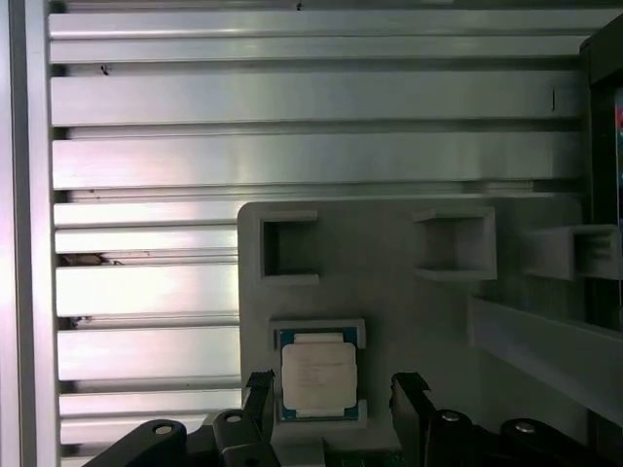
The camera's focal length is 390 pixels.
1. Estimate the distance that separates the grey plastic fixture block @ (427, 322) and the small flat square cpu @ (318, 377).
My estimate is 3.0 inches.
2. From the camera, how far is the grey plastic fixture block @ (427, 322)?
About 9.3 inches.
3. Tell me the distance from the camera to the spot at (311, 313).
9.2 inches or so.
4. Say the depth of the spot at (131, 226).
Close to 9.5 inches.
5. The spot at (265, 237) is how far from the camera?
8.0 inches, roughly.
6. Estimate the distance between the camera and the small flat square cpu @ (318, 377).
Close to 8.7 inches.
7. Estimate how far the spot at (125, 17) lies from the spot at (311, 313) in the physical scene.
About 8.6 inches apart.
